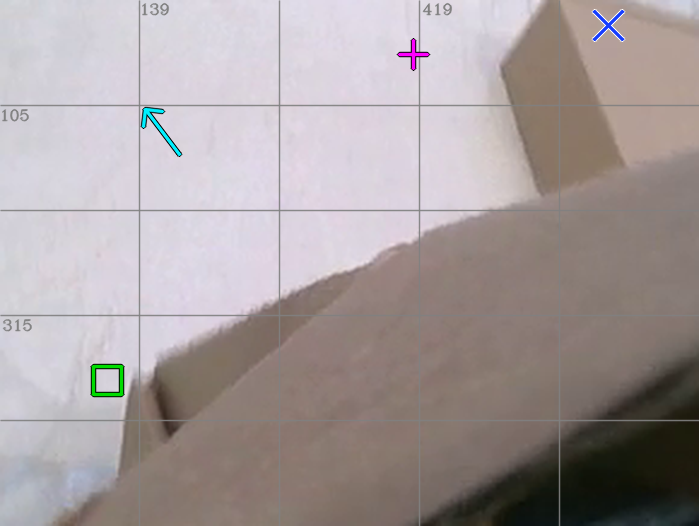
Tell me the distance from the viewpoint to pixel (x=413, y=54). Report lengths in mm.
The estimated depth of pixel (x=413, y=54) from the camera is 490 millimetres.

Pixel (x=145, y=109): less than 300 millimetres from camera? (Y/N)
N

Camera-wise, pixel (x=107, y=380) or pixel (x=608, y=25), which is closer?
Of pixel (x=107, y=380) and pixel (x=608, y=25), the lower depth value goes to pixel (x=107, y=380).

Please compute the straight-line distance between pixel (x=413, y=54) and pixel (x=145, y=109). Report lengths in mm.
The actual distance between pixel (x=413, y=54) and pixel (x=145, y=109) is close to 157 millimetres.

